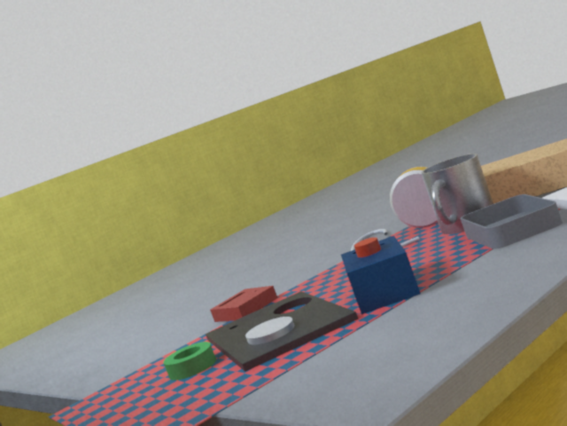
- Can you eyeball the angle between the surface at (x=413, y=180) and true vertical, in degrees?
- 0 degrees
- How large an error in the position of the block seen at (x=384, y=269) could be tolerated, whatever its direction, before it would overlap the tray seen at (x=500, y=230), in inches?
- 3.8 inches
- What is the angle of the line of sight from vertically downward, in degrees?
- 82 degrees
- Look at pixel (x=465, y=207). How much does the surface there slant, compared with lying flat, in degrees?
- 90 degrees
